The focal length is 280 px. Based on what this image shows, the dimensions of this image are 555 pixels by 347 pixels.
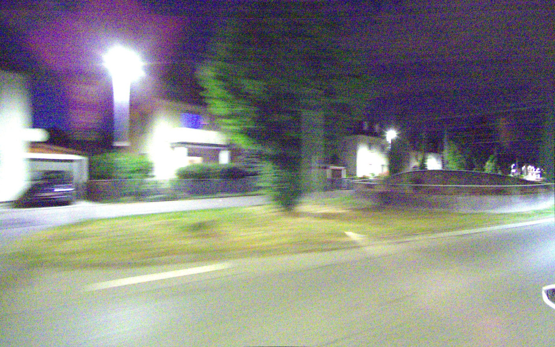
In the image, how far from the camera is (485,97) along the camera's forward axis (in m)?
16.9

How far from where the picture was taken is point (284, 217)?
7681mm

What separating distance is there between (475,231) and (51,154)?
61.8ft

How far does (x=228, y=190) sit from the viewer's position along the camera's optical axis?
17833mm

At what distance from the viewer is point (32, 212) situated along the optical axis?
9.28 m

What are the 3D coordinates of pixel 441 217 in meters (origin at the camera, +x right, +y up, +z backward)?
(4.44, -1.12, -7.81)

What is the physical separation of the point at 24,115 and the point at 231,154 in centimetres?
1210

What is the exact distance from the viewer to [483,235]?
6.41 metres

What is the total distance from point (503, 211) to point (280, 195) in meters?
7.13

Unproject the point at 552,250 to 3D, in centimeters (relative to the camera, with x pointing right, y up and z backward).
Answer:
(508, -133, -529)

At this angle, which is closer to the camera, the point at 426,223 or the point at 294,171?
the point at 426,223

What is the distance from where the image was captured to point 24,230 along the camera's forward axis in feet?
20.9

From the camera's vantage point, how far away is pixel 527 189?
11107 mm

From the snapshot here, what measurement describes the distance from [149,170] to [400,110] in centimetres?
1725

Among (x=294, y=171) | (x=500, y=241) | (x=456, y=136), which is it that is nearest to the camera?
(x=500, y=241)

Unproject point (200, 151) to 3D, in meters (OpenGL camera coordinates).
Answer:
(-5.65, 1.67, -20.40)

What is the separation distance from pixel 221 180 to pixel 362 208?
10.8 metres

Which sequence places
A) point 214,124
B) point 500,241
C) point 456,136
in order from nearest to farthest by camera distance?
point 500,241
point 214,124
point 456,136

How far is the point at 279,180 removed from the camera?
915 centimetres

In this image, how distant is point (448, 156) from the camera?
34.9 m

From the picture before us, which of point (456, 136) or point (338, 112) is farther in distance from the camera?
point (456, 136)

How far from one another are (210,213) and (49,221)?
177 inches

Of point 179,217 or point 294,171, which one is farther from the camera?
point 294,171
